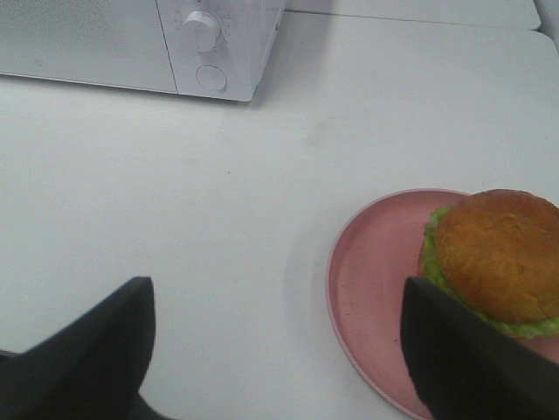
- Determine how far the end effector tips are from the burger seen at 498,263. (in centimeters) Leave out the unit.
= 18.9
